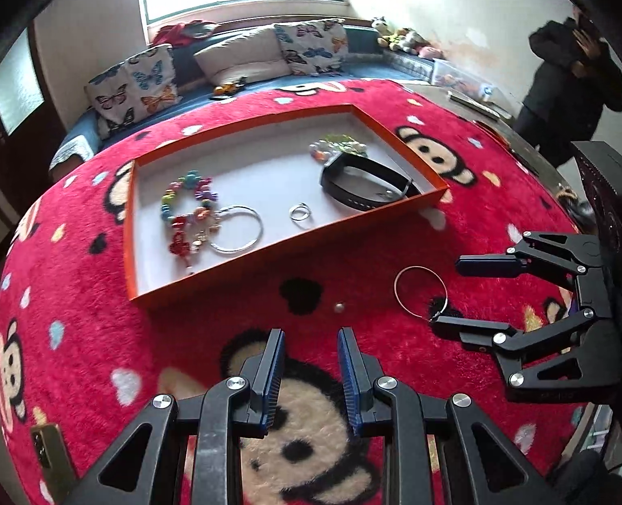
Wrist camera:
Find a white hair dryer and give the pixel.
I can't answer that: there isn't a white hair dryer in the photo.
Which is farther out, point (145,114) or the red knot charm?
point (145,114)
